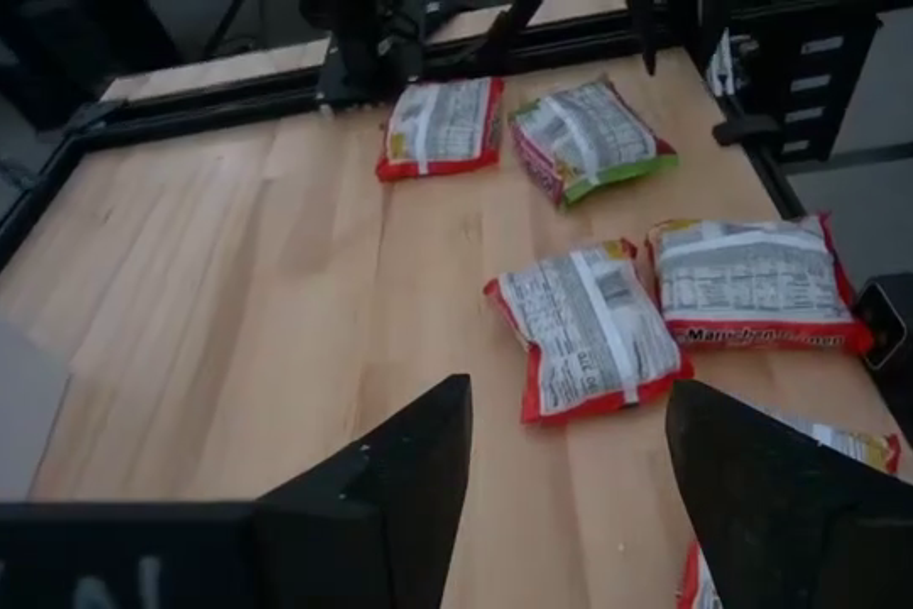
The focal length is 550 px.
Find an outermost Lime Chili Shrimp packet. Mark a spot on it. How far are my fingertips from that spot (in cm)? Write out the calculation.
Where the fingertips would meet: at (579, 406), depth ≈ 11.0 cm
Outermost Lime Chili Shrimp packet: at (609, 362), depth ≈ 34.1 cm
Ahead = object depth − fingertip depth = 34.1 − 11.0 = 23.1 cm
Right of the fingertips ≈ 4.0 cm
Down from the fingertips ≈ 1.4 cm
Straight-line distance = √(ahead² + right² + down²) = √(23.1² + 4.0² + 1.4²) = 23.5 cm
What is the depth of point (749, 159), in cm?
49.8
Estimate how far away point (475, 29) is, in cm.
69.3
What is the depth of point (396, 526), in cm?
6.1
